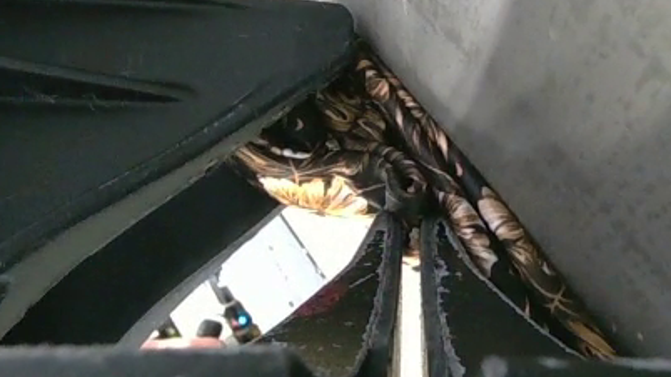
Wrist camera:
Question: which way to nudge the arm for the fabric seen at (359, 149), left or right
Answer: Left

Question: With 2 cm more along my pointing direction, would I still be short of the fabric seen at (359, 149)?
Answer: No

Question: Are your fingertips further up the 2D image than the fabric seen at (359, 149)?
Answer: No

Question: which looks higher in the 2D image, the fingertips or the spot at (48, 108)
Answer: The spot at (48, 108)

